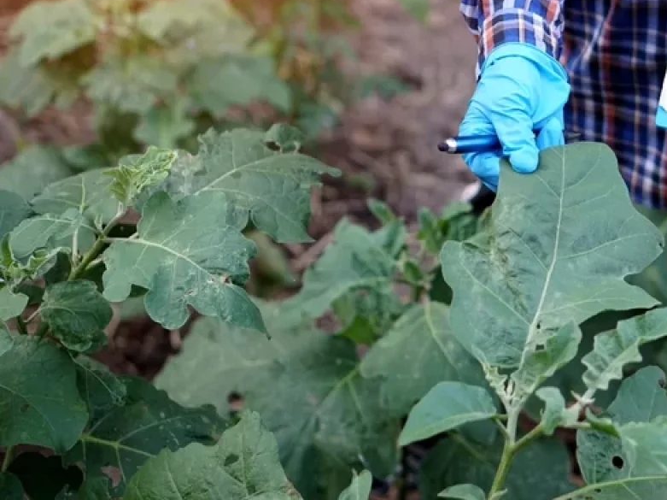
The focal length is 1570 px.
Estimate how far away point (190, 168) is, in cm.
128.0
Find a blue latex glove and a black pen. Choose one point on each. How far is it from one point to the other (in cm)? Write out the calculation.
Blue latex glove: pixel (516, 108), depth ≈ 127.7 cm
Black pen: pixel (482, 143), depth ≈ 129.4 cm
Offset across the image ≈ 4.0 cm
Depth offset = 129.4 - 127.7 = 1.7 cm
Total distance = √(offset across the image² + depth offset²) = √(4.0² + 1.7²) = 4.3 cm
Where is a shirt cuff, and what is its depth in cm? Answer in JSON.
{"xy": [517, 34], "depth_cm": 130.4}
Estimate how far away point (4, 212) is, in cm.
123.5
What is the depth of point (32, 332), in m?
1.207
